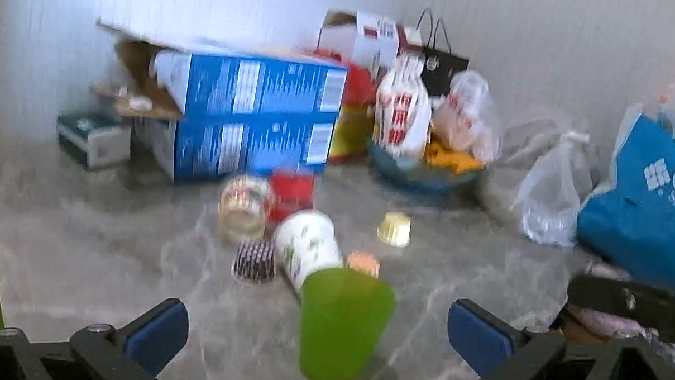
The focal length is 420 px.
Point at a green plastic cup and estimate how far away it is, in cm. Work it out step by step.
Pixel: (346, 307)
Edge pixels: (300, 324), (384, 328)
Span in the image = √((384 − 300)² + (328 − 324)²) = 84 px
Physical span ≈ 6.6 cm
Distance from the camera = focal length × physical span / span in the image = 420 × 6.6 / 84 = 33.0 cm
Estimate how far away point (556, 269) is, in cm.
59.8
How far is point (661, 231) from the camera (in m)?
0.528
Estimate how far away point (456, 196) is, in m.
0.806
